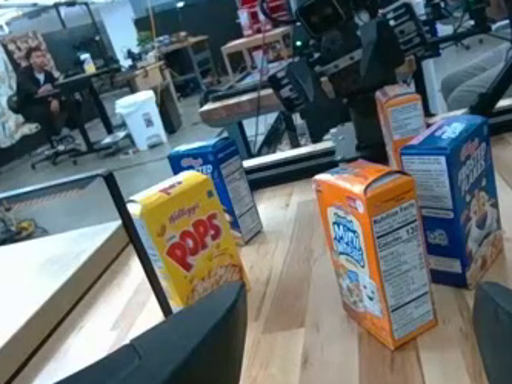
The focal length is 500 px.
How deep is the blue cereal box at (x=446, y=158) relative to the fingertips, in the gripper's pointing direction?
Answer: around 25.4 centimetres
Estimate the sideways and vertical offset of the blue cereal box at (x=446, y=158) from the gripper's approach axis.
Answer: right 7.9 centimetres, down 2.6 centimetres
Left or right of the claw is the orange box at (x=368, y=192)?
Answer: right
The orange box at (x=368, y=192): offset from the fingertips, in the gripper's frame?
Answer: right 1.9 centimetres, down 3.7 centimetres, forward 20.6 centimetres
